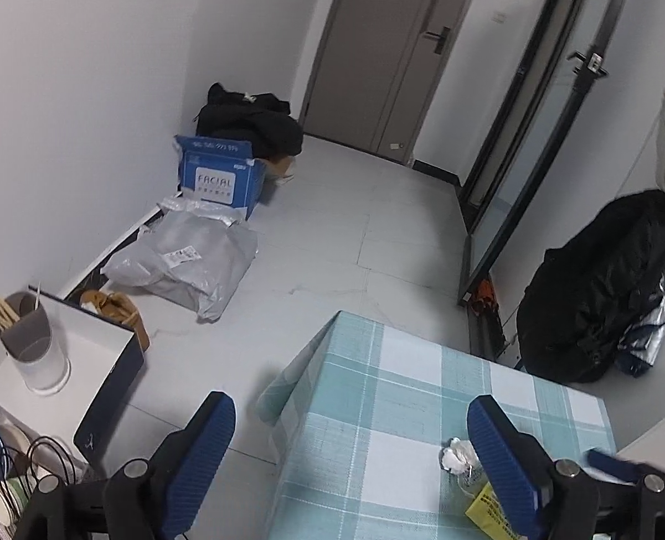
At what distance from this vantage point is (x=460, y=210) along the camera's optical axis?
1949 millimetres

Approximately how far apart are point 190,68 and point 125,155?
1.242 feet

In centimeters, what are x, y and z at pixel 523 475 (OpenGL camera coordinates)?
(4.6, -4.8, -6.1)

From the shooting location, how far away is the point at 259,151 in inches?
42.62

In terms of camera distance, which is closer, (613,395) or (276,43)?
(613,395)

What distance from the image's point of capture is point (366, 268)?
1.22 meters

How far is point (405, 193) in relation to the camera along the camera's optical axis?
1899 millimetres

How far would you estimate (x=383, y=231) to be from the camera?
1.47m

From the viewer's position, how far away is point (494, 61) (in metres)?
1.75

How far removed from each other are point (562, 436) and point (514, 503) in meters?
0.38

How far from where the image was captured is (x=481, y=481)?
24.4 cm

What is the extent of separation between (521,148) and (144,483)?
5.102 feet

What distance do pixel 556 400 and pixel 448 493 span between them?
22.7cm

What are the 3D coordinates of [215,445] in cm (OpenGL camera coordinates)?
(-3.5, -5.0, -8.6)

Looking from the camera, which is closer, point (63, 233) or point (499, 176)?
point (63, 233)

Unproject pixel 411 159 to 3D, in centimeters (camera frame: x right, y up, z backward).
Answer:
(55.4, 80.6, -231.5)

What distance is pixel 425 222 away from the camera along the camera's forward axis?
1.66 m

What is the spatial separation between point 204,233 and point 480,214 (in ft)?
4.04

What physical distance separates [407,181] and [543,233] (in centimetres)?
124.6

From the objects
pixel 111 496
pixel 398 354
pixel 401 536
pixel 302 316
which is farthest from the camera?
pixel 302 316

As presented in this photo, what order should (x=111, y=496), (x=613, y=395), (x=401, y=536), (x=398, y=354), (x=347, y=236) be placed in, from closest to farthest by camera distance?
(x=111, y=496), (x=401, y=536), (x=398, y=354), (x=613, y=395), (x=347, y=236)

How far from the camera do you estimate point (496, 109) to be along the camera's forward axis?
1823 millimetres

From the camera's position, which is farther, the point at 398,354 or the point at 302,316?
the point at 302,316
